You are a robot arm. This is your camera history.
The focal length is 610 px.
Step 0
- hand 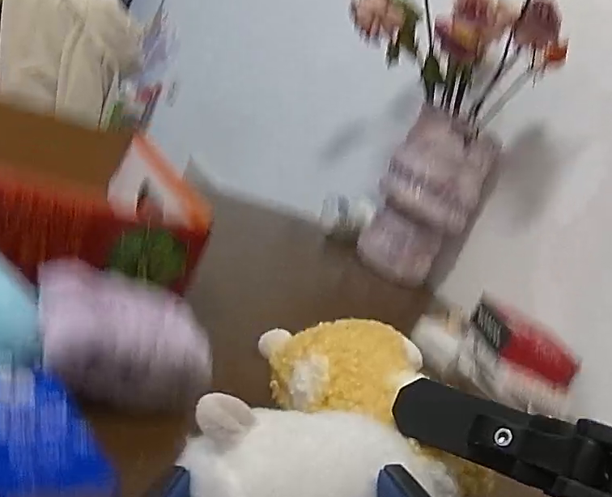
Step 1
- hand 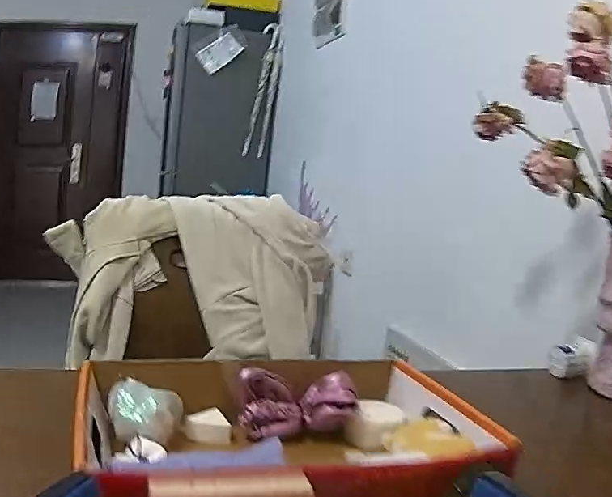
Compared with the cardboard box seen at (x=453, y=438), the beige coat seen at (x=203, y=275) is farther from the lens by 77.0 cm.
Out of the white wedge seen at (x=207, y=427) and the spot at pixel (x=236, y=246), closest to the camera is the white wedge seen at (x=207, y=427).
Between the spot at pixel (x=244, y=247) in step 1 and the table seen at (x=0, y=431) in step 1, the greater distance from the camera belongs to the spot at pixel (x=244, y=247) in step 1.
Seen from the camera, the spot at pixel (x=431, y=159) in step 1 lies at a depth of 157.4 cm.
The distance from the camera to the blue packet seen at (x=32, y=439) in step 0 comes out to 20.9 cm.
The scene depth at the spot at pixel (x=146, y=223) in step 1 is 121.2 cm.
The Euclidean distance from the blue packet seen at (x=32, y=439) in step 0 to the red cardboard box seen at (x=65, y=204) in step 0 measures 17.5 cm.
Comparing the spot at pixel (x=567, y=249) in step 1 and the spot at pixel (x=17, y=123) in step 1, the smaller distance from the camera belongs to the spot at pixel (x=567, y=249) in step 1.
